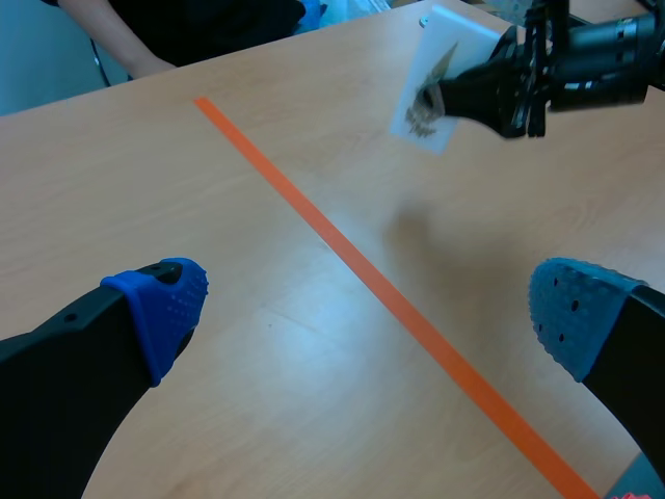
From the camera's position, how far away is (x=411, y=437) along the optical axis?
295 mm

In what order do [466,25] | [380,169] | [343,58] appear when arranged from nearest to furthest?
[466,25] < [380,169] < [343,58]

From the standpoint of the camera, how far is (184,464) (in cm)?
27.7

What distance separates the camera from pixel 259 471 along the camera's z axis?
276 mm

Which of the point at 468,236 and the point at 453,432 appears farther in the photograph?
the point at 468,236

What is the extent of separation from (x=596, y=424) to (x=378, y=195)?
0.938ft

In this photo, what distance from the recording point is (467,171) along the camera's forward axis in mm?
487

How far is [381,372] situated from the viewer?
0.325 m

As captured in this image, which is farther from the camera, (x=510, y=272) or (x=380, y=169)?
(x=380, y=169)

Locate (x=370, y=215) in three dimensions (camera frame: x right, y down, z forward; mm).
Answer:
(36, -44, 432)

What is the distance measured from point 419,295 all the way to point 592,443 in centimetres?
17.0

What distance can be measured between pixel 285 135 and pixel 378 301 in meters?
0.263

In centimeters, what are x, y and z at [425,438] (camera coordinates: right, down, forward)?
(6.5, 13.1, 29.5)

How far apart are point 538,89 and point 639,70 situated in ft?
0.191

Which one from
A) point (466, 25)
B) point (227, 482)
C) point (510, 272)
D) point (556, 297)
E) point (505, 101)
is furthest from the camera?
point (510, 272)

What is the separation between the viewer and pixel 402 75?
2.047 feet

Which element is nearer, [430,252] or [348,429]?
[348,429]

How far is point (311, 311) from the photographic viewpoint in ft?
1.169

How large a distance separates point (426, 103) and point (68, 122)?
0.445 meters

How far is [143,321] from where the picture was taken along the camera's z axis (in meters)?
0.089

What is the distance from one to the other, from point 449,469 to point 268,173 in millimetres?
344

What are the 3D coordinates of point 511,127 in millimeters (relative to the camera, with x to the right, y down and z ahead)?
(129, -96, 299)

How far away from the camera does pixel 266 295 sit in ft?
1.195
